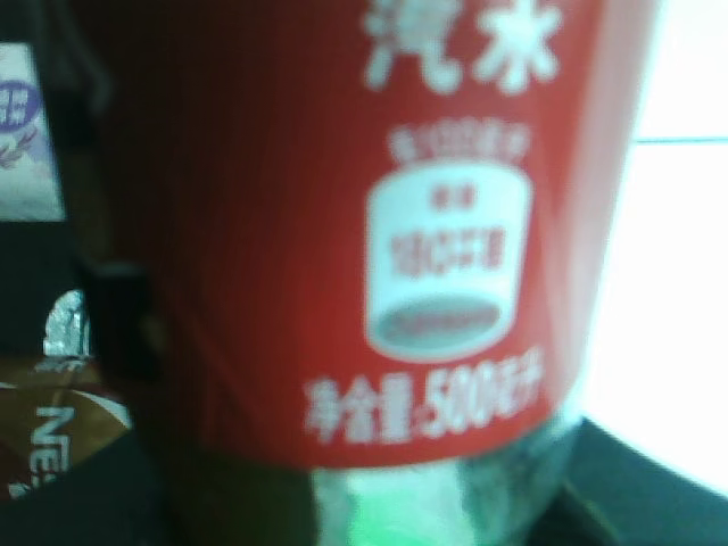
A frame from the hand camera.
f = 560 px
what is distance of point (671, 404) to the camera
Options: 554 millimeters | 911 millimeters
554 millimeters
